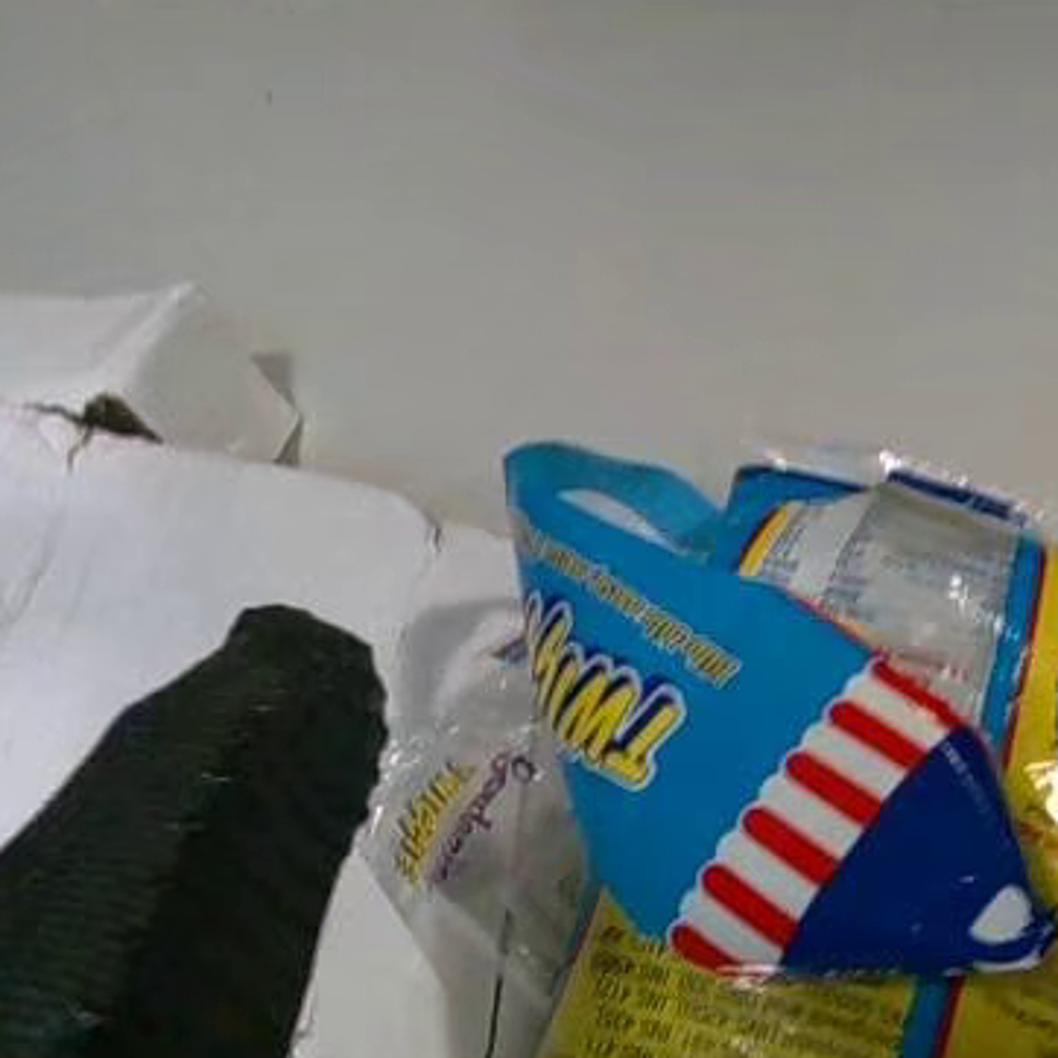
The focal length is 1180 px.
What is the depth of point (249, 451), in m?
0.208
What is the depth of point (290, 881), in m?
0.078
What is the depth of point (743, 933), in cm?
11.7
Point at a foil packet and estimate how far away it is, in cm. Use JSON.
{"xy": [884, 840], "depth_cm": 11.6}
